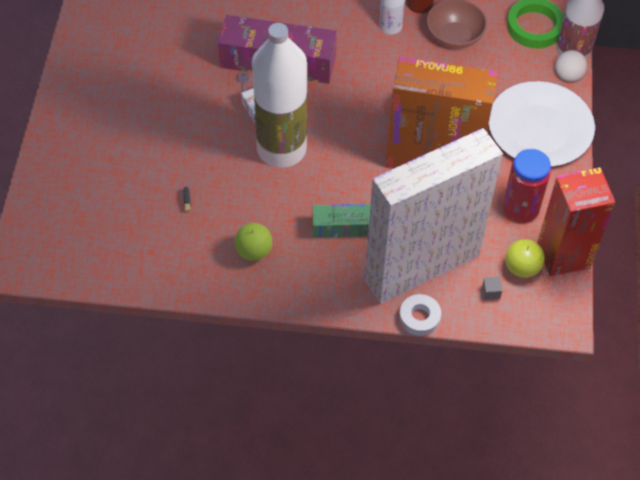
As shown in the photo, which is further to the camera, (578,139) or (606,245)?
(606,245)

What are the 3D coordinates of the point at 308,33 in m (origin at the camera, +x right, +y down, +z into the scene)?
(-0.021, -0.375, 2.290)

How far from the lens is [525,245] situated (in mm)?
2070

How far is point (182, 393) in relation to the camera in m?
2.995

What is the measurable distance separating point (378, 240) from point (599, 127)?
1652mm

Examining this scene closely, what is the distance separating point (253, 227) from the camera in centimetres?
208.5

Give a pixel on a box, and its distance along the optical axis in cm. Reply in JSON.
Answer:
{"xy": [255, 32], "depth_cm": 229.0}

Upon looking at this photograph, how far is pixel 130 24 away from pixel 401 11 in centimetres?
51.3

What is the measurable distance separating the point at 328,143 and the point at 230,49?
0.251m

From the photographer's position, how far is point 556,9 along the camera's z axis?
2388 mm

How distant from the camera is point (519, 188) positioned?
2077 millimetres

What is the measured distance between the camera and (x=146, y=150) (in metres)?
2.236

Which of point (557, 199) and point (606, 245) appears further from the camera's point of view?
point (606, 245)

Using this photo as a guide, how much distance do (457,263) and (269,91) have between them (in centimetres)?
42.3

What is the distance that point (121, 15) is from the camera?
2402 millimetres

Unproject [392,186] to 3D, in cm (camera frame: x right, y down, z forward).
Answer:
(10.6, -7.8, 184.0)

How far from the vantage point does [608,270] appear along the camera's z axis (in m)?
3.185

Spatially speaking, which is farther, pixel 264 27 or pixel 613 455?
pixel 613 455
